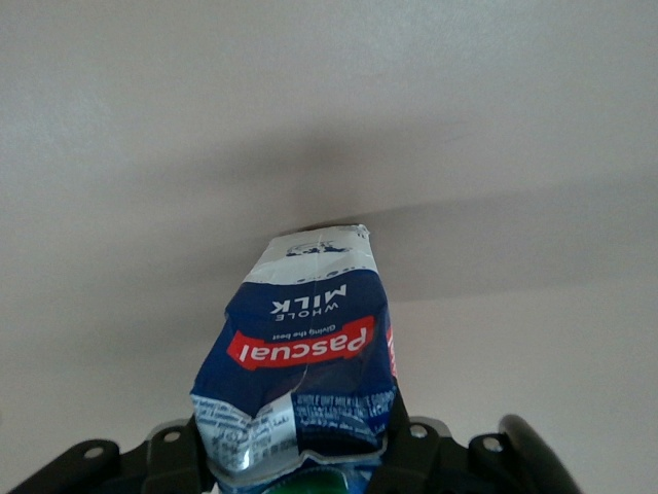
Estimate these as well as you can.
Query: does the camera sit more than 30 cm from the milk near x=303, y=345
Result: no
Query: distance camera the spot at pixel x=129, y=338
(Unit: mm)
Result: 367 mm
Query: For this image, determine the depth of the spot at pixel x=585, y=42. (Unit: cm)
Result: 24.4 cm
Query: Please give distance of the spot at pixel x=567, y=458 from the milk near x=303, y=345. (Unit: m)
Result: 0.369 m
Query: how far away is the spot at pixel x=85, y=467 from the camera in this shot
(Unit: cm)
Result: 9.8 cm
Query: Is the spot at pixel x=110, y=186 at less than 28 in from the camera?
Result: yes
